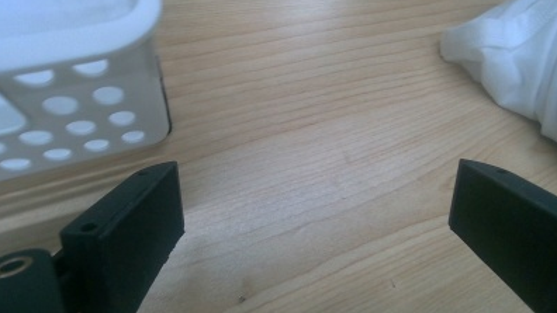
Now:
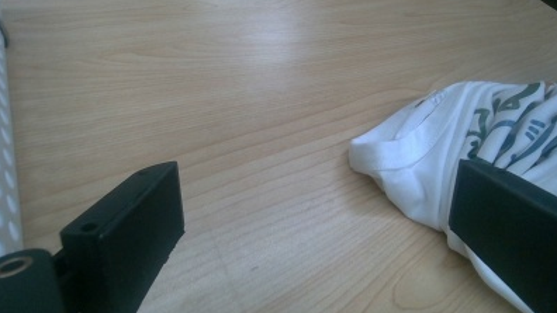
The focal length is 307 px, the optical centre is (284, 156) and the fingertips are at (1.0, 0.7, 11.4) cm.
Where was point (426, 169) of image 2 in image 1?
[529, 53]
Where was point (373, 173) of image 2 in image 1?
[472, 53]
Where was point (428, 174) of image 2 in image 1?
[529, 59]
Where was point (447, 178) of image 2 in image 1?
[553, 60]
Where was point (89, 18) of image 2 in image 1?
out of view
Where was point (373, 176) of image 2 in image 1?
[470, 58]
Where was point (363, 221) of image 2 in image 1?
[454, 102]
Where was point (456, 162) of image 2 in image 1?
out of view
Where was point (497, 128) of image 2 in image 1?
out of view
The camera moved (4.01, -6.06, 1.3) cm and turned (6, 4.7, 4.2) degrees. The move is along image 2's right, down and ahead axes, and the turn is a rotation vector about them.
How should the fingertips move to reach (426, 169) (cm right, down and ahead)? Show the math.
In image 1: (529, 53)
Lens distortion: small
With the camera's turn undone = (529, 53) rotated by (-6, -4.7, -4.2) degrees = (478, 77)
Disparity in y = 77 − 169 = -92 px
Pixels from centre = 77 − 156 = -79 px
Depth = (focal length × move down − pixels from centre × move ahead) / disparity = (307 × (-6.06) − (-79) × 1.3) / (-92) = (-1860.42 − (-102.7)) / (-92) = -1757.72 / (-92) = 19.1 cm
Right of the camera = (x − centre x) × depth / focal length = (426 − 284) × 19.1 / 307 = 8.8 cm
Down from the camera = (y − centre y) × depth / focal length = (169 − 156) × 19.1 / 307 = 0.8 cm
Offset = (right, down, depth) − fingertips = (8.8, 0.8, 19.1) − (1.0, 0.7, 11.4) = (7.8, 0.1, 7.7) cm
Between the fingers? no
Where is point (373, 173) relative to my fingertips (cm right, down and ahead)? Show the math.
In image 1: (472, 53)
Lens distortion: small
With the camera's turn undone = (472, 53) rotated by (-6, -4.7, -4.2) degrees = (428, 80)
Disparity in y = 80 − 173 = -93 px
Pixels from centre = 80 − 156 = -76 px
Depth = (focal length × move down − pixels from centre × move ahead) / disparity = (307 × (-6.06) − (-76) × 1.3) / (-93) = (-1860.42 − (-98.8)) / (-93) = -1761.62 / (-93) = 18.9 cm
Right of the camera = (x − centre x) × depth / focal length = (373 − 284) × 18.9 / 307 = 5.5 cm
Down from the camera = (y − centre y) × depth / focal length = (173 − 156) × 18.9 / 307 = 1.0 cm
Offset = (right, down, depth) − fingertips = (5.5, 1.0, 18.9) − (1.0, 0.7, 11.4) = (4.5, 0.3, 7.5) cm
Between the fingers? no
